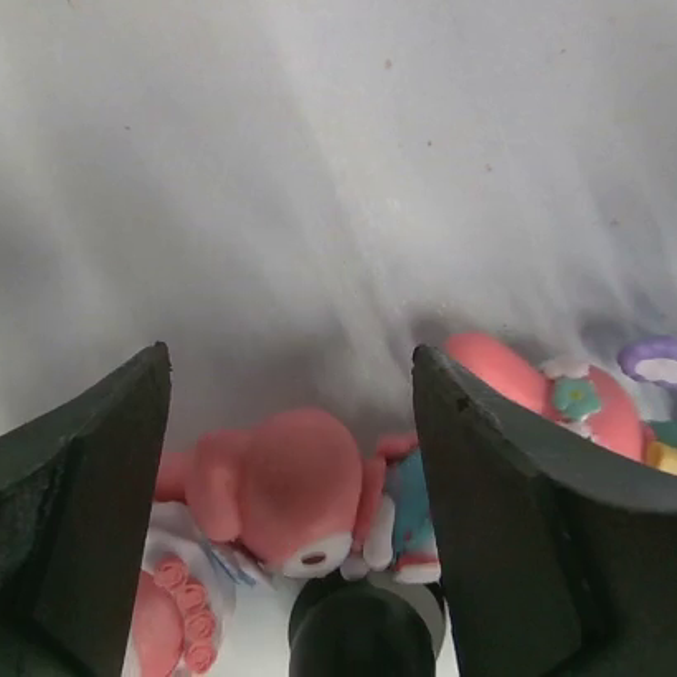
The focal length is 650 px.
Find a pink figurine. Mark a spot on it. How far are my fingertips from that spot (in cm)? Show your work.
Where the fingertips would meet: at (288, 362), depth ≈ 14.9 cm
Pink figurine: at (284, 487), depth ≈ 14.1 cm
Ahead = object depth − fingertip depth = 14.1 − 14.9 = -0.8 cm
Right of the fingertips ≈ -0.1 cm
Down from the fingertips ≈ 2.7 cm
Distance = √(ahead² + right² + down²) = √((-0.8)² + (-0.1)² + 2.7²) = 2.8 cm
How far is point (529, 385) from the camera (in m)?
0.16
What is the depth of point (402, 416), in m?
0.18
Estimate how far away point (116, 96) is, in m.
0.17
